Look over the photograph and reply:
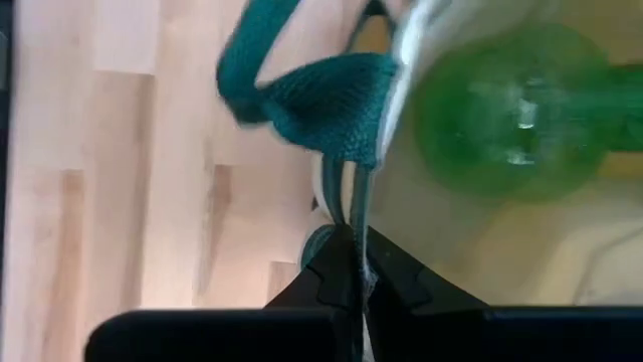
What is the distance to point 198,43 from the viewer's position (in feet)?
0.727

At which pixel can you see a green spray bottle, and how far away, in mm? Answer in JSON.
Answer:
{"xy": [512, 111], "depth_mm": 222}

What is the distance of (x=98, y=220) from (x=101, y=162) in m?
0.041

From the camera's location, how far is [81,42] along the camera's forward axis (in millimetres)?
220

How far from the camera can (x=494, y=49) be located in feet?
0.721

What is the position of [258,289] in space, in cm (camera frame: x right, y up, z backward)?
(-4.8, -7.6, -23.1)

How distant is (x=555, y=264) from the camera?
0.238 m

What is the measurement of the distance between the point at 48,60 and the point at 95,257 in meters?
0.139

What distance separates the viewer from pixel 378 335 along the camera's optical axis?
0.077m

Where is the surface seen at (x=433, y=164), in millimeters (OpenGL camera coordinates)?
(75, 12, -227)

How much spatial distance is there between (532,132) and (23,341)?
1.276 feet

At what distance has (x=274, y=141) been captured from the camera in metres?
0.226

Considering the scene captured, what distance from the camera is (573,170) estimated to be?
22.9 cm

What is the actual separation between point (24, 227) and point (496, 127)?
33.6 centimetres

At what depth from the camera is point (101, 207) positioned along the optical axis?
22.6cm
